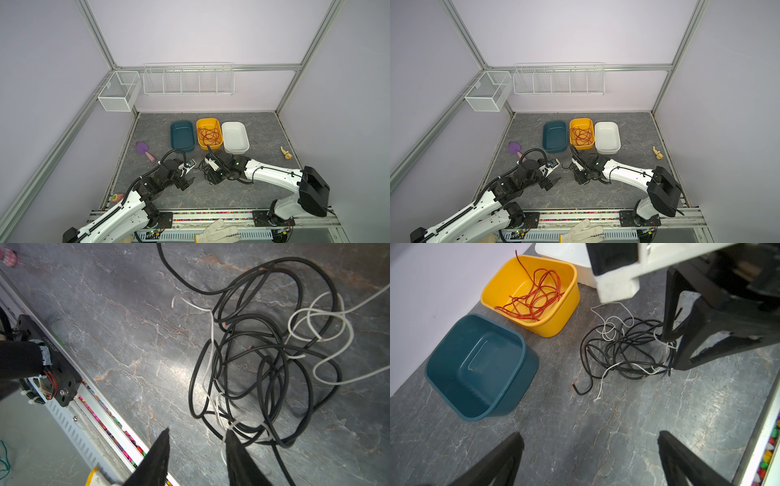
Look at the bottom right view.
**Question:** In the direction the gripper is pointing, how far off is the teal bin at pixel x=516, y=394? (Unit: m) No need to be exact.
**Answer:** 0.15 m.

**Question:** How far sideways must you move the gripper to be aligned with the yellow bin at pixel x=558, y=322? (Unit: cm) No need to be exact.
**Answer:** Left: 6 cm.

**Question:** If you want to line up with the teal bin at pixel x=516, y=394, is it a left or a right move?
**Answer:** Left.

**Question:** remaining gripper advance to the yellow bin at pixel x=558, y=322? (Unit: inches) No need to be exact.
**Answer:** 9 in.

